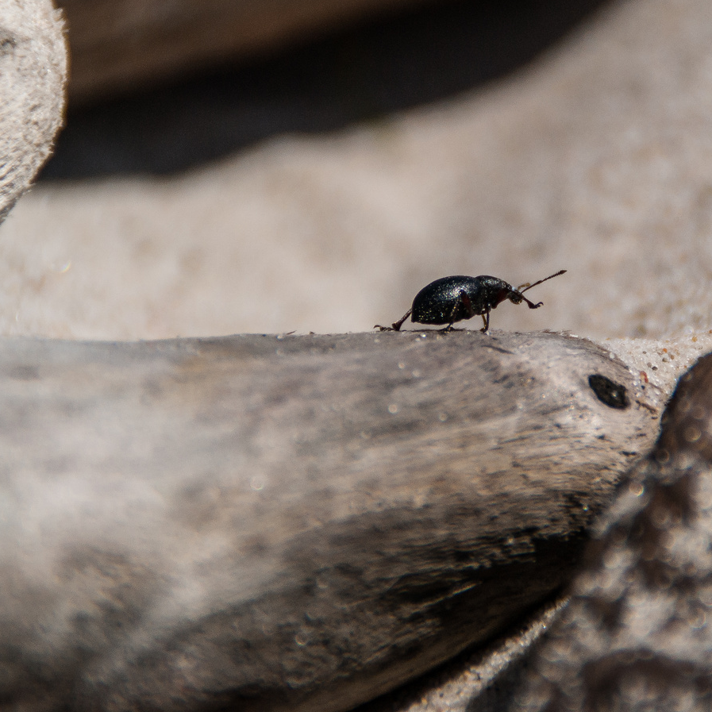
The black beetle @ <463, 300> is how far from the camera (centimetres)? roughly 8.3 centimetres
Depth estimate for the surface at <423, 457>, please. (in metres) roughly 0.060 metres
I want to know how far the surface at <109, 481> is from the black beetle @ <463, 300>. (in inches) roughly 1.4 inches
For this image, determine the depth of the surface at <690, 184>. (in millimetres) roughly 110 millimetres
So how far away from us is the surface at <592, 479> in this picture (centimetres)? roughly 6.3 centimetres
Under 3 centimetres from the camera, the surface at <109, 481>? no
